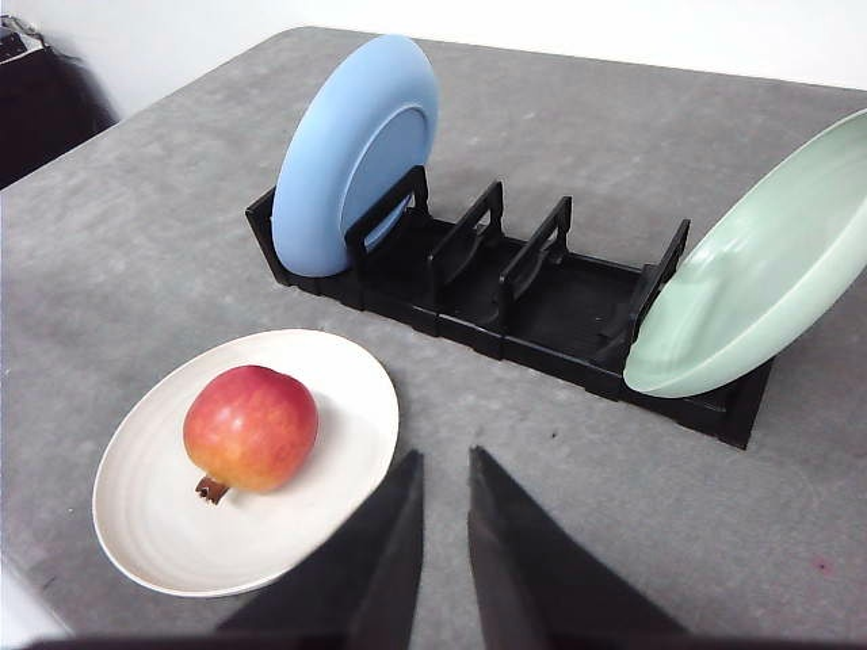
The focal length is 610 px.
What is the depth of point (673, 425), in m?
0.397
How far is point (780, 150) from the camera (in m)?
0.589
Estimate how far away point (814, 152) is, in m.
0.363
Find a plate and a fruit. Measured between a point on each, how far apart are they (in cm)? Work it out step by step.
Plate: at (325, 393), depth: about 45.1 cm
Fruit: at (251, 428), depth: about 36.4 cm
Gap across the image: about 2.9 cm
Depth gap = 45.1 - 36.4 = 8.7 cm
Total distance = sqrt(gap across the image^2 + depth gap^2) = sqrt(2.9^2 + 8.7^2) = 9.2 cm
